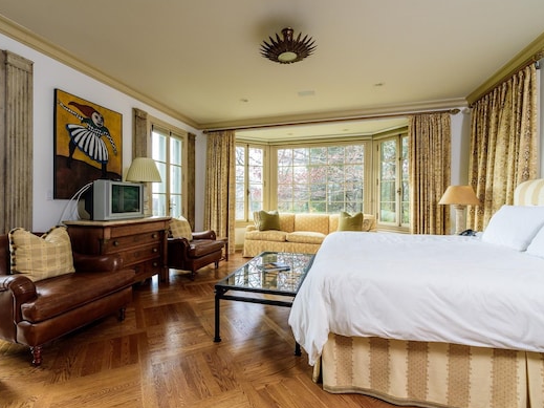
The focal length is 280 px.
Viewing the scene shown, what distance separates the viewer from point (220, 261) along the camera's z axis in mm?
4760

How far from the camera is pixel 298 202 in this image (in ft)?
20.1

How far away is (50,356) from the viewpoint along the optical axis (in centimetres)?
181

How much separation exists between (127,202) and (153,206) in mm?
1085

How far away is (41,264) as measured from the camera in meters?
2.03

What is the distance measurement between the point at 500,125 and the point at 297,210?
371 cm

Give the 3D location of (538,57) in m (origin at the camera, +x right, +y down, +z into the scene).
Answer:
(2.40, -1.33, 2.59)

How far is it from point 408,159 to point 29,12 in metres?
4.80

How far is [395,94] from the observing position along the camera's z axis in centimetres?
384

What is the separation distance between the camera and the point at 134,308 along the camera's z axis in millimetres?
2642

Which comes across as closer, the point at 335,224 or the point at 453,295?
the point at 453,295

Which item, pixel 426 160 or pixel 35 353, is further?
pixel 426 160

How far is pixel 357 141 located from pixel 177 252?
409cm

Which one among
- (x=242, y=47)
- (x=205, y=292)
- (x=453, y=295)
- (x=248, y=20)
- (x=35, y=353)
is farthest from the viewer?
(x=205, y=292)

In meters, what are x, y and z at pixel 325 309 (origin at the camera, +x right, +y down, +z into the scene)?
(0.27, 0.54, 1.46)

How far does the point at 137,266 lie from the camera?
302cm

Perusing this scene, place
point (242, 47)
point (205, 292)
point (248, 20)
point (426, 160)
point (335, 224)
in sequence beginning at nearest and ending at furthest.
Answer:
1. point (248, 20)
2. point (242, 47)
3. point (205, 292)
4. point (426, 160)
5. point (335, 224)

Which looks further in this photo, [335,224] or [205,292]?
[335,224]

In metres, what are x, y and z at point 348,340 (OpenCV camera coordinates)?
(0.41, 0.74, 1.54)

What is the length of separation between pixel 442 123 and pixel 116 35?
14.0 ft

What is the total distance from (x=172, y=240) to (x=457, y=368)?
3.19 m

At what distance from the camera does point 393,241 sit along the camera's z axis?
2414 millimetres

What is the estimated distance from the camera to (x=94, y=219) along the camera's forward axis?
2.71m
